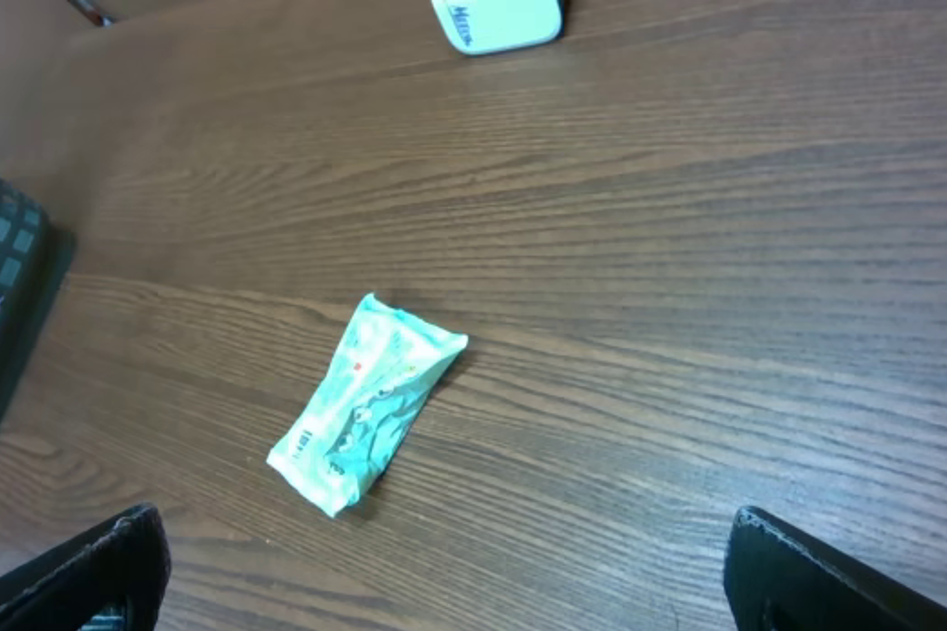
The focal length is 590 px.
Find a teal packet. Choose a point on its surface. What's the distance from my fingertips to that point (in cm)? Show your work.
Where the fingertips would meet: at (441, 539), depth ≈ 9.5 cm
Teal packet: at (332, 454), depth ≈ 33.0 cm
Ahead = object depth - fingertip depth = 33.0 - 9.5 = 23.5 cm
Right of the fingertips ≈ -6.1 cm
Down from the fingertips ≈ 3.9 cm
Distance = √(ahead² + right² + down²) = √(23.5² + (-6.1)² + 3.9²) = 24.6 cm
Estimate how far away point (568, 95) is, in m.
0.389
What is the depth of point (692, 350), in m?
0.292
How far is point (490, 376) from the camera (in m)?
0.339
